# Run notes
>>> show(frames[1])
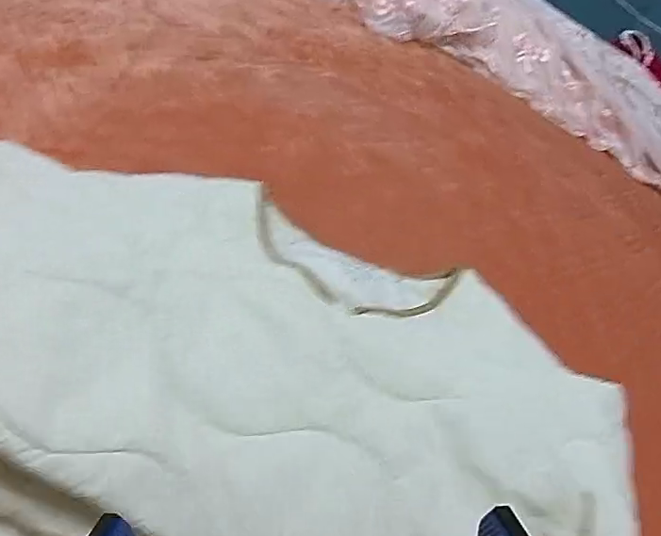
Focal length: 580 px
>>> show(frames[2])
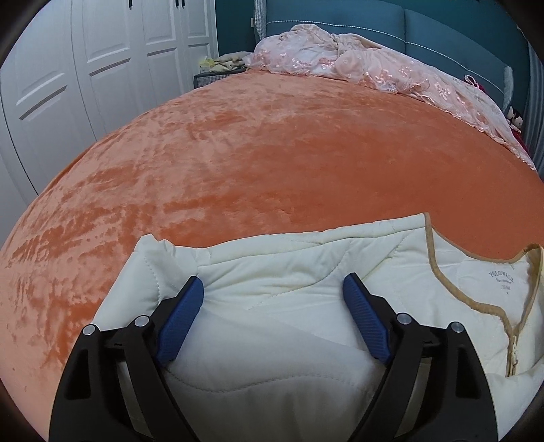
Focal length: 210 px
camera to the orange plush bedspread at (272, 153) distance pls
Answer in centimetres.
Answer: 22.0 centimeters
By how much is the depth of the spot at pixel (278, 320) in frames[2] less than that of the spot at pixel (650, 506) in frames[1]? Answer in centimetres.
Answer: 33.3 centimeters
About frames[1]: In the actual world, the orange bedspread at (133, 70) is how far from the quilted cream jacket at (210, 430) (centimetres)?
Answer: 46.7 centimeters
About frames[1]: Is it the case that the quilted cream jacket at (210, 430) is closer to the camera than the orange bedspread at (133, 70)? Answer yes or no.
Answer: Yes
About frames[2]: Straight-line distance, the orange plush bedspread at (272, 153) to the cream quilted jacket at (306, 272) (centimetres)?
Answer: 14.8 centimeters
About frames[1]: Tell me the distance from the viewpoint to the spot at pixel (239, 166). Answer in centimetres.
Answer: 53.3 centimeters
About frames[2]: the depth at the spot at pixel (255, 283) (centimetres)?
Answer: 11.1 centimeters
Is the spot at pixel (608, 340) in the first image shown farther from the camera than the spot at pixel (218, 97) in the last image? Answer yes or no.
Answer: Yes
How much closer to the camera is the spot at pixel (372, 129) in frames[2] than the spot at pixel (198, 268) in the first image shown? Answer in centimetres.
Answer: 8.1 centimeters
